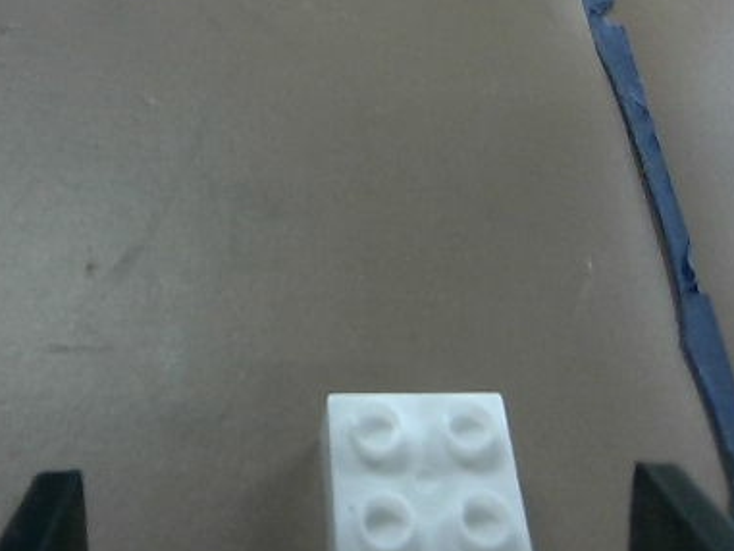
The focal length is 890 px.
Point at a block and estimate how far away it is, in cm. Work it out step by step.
Location: (426, 523)
Edges: (327, 504), (520, 499)
Size in the image = sqrt((520 - 327)^2 + (504 - 499)^2) = 193 px
True size ≈ 3.2 cm
Depth = focal length * true size / size in the image = 890 * 3.2 / 193 = 14.8 cm
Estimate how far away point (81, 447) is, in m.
0.171
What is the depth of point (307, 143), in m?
0.224
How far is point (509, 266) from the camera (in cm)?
20.3
